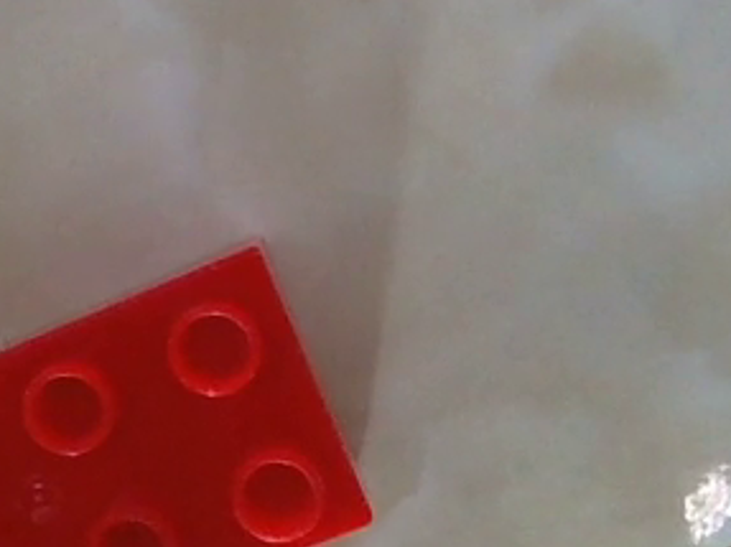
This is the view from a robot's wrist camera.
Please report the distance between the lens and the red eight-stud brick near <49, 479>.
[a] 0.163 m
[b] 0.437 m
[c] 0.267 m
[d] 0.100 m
d
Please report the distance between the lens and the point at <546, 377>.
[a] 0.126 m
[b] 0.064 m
a
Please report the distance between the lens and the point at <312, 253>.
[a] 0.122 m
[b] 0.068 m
a
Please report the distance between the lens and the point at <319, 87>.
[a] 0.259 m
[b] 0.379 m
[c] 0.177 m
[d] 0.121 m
d
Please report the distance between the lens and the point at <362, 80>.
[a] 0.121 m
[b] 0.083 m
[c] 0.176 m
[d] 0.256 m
a
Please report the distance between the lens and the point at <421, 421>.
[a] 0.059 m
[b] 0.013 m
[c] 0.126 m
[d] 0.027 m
c
